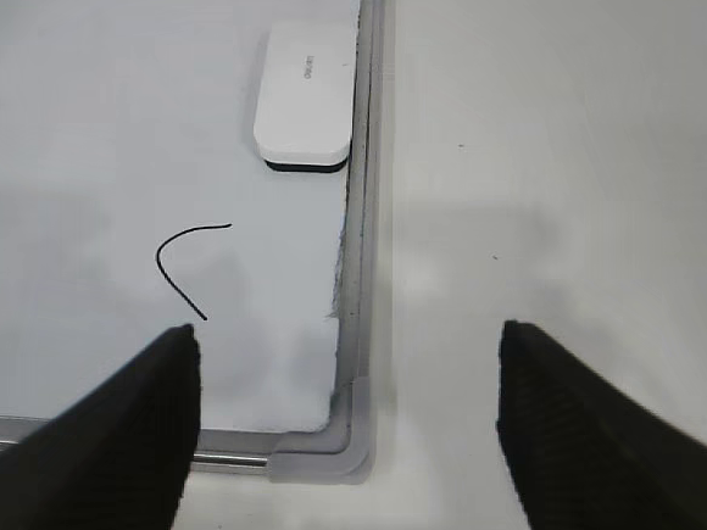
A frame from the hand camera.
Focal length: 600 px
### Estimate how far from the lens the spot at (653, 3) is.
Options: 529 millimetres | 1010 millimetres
529 millimetres

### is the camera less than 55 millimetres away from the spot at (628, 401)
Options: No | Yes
No

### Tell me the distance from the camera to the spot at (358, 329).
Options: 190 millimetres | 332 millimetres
332 millimetres

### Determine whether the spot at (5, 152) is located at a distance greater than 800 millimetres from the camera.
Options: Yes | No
No

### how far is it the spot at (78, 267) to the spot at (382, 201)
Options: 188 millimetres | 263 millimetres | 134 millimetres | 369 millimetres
188 millimetres

